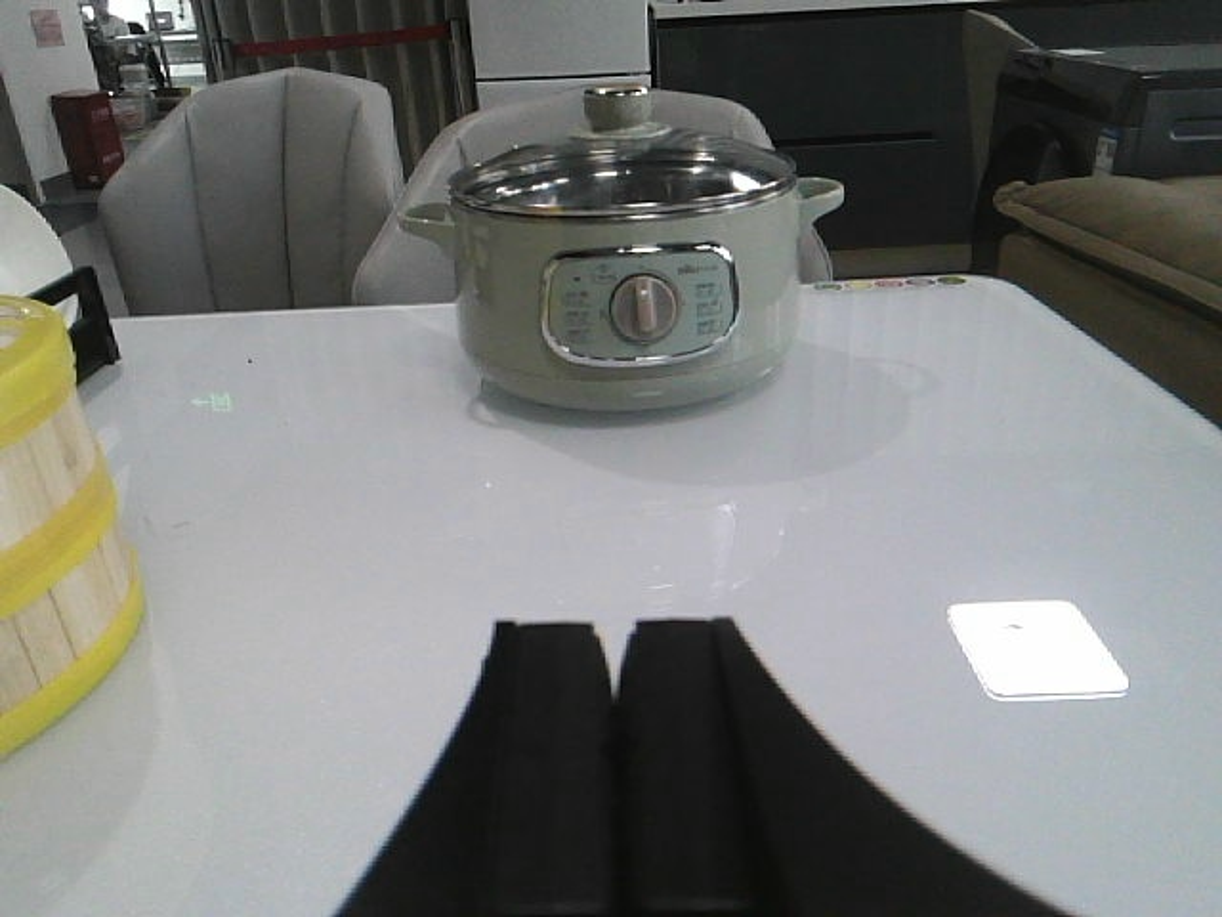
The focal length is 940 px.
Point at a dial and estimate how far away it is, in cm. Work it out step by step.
Position in the image: (642, 300)
Edge pixels: (645, 274), (645, 342)
Size in the image = 342 - 274 = 68 px
Real size ≈ 4.0 cm
Depth = focal length · real size / size in the image = 940 · 4.0 / 68 = 55.3 cm
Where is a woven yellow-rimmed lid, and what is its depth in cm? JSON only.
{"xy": [35, 348], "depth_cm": 37.8}
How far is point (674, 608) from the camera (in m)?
0.434
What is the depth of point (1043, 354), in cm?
69.9
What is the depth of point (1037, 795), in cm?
32.8
